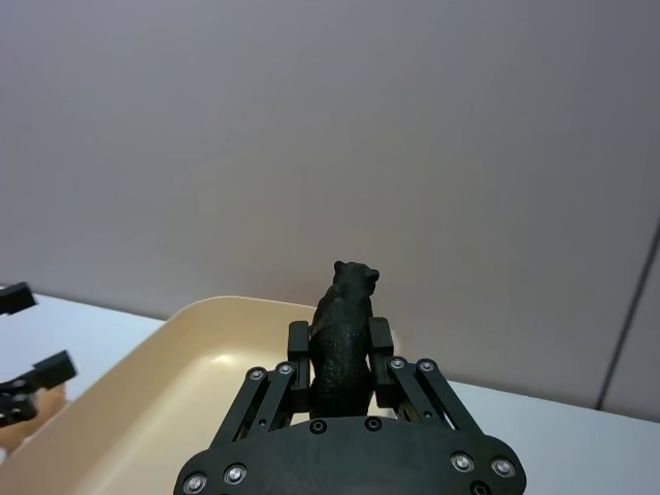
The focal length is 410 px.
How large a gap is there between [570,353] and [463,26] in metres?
0.336

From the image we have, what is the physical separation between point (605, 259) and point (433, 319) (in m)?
0.175

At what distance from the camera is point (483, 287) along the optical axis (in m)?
0.418

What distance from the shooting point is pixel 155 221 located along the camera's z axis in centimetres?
50.8

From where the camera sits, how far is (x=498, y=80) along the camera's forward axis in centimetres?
34.5

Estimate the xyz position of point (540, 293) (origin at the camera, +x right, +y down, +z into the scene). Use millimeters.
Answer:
(209, 46, 404)

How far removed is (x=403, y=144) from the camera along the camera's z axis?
15.27 inches

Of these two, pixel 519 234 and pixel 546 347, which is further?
pixel 546 347

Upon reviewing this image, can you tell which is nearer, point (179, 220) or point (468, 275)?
point (468, 275)

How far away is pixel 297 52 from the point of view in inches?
15.03

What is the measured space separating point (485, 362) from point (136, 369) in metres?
0.369

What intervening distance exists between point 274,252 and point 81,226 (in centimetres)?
28.6

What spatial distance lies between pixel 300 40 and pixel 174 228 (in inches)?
10.62

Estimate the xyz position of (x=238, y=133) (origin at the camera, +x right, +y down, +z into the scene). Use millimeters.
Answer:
(-99, -121, 430)

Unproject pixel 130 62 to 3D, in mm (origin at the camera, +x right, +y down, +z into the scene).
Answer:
(-218, -200, 434)

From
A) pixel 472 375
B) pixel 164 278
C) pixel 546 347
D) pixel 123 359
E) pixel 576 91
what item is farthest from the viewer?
pixel 164 278

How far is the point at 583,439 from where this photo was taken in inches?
15.63

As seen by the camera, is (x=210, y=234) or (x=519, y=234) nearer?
(x=519, y=234)

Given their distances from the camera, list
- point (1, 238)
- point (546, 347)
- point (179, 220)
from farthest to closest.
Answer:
1. point (1, 238)
2. point (179, 220)
3. point (546, 347)

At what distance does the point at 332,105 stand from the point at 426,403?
0.322 metres

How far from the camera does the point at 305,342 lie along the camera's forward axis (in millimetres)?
161

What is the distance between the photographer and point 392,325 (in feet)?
1.532

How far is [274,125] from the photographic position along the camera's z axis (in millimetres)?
416
